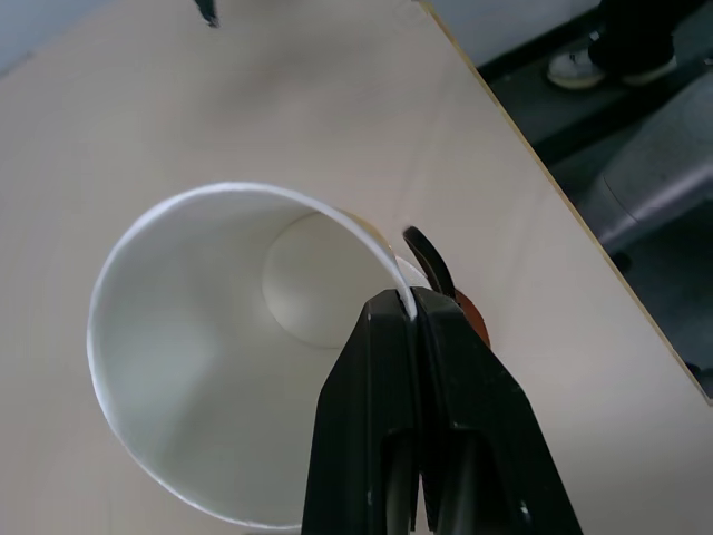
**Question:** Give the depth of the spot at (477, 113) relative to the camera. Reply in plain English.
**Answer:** Maybe 32.9 centimeters.

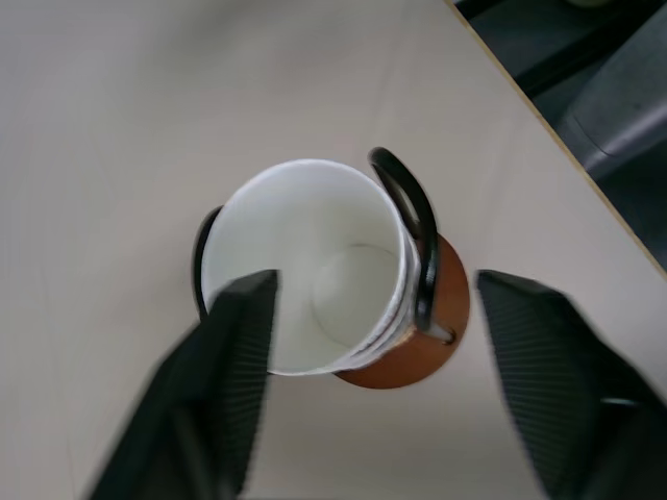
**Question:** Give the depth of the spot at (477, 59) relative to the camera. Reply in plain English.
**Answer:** Maybe 27.4 centimeters.

